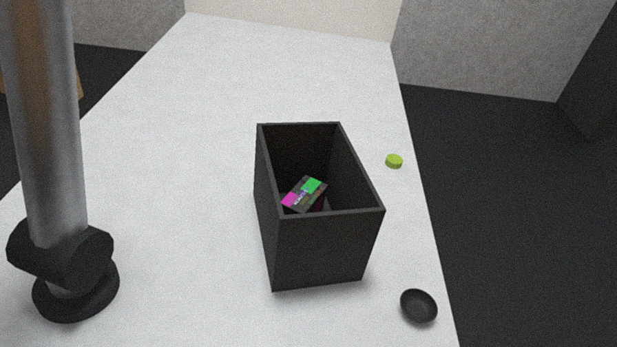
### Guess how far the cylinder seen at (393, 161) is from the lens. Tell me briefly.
About 1.182 metres from the camera.

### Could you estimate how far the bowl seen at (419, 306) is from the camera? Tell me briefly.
I'd say 0.827 metres.

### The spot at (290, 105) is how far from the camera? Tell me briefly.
That's 1.402 metres.

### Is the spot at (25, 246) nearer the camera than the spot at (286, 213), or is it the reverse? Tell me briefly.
Looks like the spot at (25, 246).

